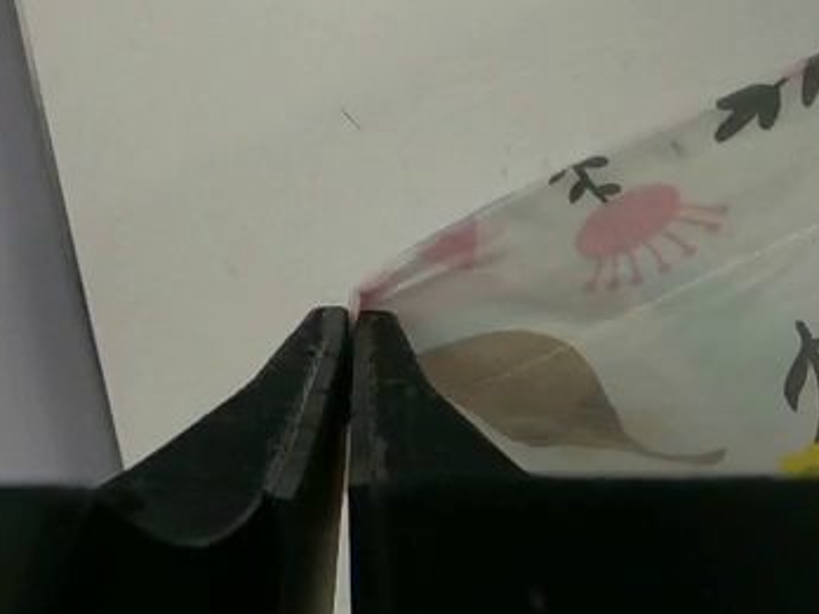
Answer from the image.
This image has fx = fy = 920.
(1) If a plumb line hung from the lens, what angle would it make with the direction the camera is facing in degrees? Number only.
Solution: 20
